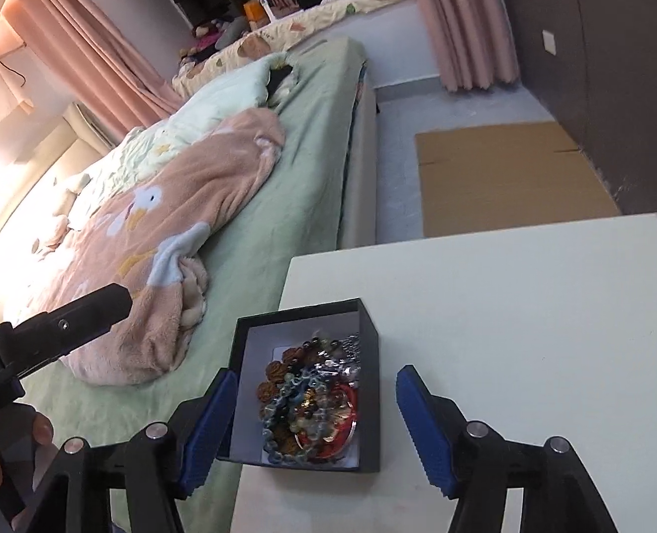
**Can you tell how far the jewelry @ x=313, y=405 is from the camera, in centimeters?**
Maybe 20.5 centimeters.

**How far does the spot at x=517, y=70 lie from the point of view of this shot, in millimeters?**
Looks like 1122 millimeters.

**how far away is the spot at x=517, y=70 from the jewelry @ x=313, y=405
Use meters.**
~1.779 meters

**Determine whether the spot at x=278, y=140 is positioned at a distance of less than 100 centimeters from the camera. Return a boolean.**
true

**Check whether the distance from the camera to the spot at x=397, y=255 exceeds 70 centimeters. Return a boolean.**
false

